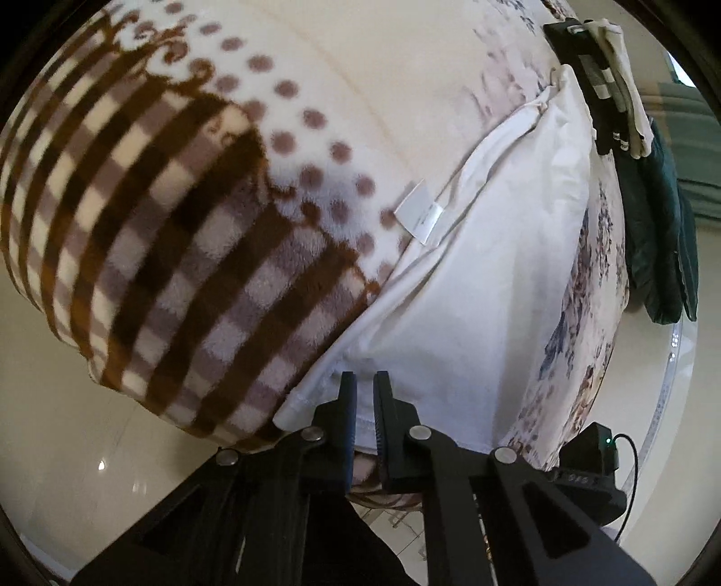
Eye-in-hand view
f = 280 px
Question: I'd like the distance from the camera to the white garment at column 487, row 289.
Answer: About 188 millimeters.

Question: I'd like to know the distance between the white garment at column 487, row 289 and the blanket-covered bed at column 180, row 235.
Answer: About 195 millimeters.

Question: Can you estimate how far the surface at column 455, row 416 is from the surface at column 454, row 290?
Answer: About 109 millimeters.

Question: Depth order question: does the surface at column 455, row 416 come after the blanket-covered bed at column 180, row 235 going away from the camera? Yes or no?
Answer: Yes.

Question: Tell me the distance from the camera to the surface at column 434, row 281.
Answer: About 160 millimeters.

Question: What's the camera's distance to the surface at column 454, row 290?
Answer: About 171 millimeters.

